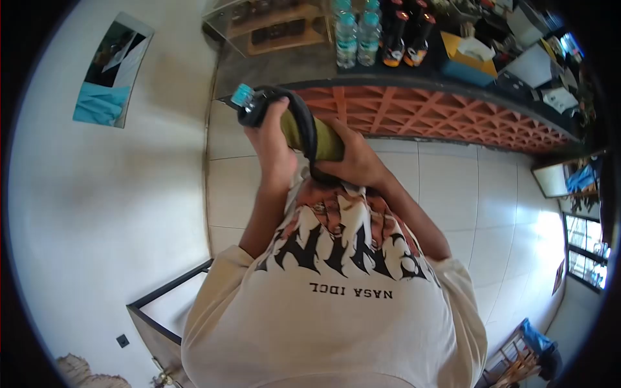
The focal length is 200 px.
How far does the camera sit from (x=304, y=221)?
26.8 centimetres

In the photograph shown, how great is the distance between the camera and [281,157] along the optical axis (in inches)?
10.92

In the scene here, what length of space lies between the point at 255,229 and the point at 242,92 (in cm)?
22.7

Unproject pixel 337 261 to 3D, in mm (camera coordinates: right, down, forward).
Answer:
(26, 69, 204)

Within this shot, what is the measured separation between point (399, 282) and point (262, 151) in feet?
0.81

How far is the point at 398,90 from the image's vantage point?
0.62 meters

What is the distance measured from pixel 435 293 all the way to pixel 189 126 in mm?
1563

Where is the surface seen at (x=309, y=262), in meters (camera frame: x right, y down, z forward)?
(-0.003, 0.070, 0.204)

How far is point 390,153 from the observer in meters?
1.47

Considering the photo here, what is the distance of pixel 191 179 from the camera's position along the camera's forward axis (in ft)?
4.13

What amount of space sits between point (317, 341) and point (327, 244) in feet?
0.36

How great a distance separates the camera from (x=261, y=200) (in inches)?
12.39

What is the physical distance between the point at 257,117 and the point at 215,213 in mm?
1660

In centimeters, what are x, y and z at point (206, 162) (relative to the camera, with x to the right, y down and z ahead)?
(-99.9, -32.9, 165.9)

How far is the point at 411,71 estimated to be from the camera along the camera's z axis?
18.61 inches

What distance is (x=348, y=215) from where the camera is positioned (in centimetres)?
26.3

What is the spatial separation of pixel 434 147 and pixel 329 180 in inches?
55.68

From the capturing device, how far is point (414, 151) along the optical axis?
133.8cm
